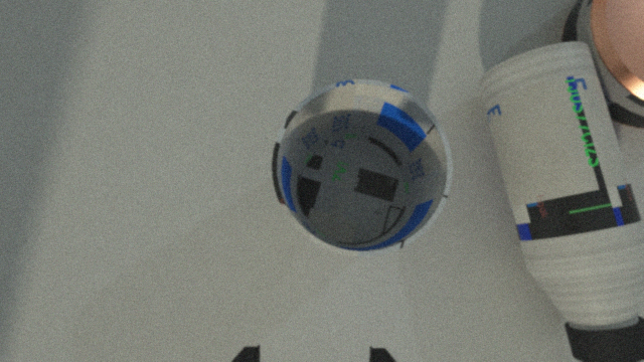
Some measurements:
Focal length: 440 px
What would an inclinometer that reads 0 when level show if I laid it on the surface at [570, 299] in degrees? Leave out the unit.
63
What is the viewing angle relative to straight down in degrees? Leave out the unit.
9
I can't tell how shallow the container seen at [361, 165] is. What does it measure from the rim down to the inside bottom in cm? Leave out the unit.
6.8
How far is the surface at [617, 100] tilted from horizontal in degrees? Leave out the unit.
90
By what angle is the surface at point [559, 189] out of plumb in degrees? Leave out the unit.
56
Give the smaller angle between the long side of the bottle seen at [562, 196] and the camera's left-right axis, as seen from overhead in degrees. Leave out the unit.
79
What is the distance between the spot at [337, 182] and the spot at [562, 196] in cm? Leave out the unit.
10.0
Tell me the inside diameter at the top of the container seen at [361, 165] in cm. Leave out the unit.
5.9
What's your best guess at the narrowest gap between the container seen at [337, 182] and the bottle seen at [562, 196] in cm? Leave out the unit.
3.9
